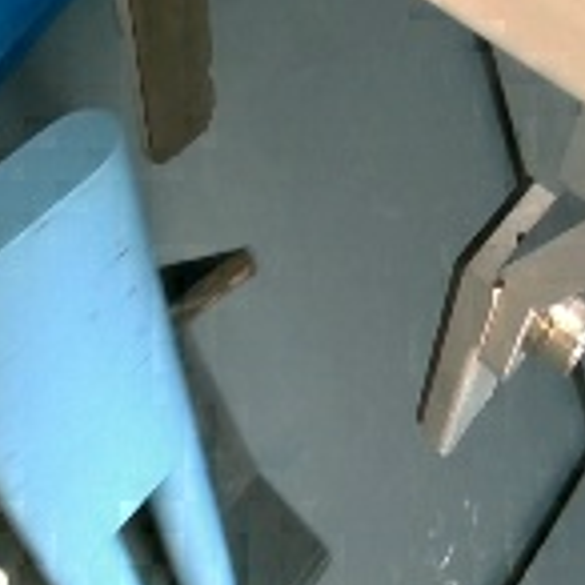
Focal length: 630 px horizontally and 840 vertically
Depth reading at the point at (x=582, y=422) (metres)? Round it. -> around 0.40m
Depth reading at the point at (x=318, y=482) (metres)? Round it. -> around 0.28m
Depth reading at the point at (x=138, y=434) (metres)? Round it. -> around 0.16m
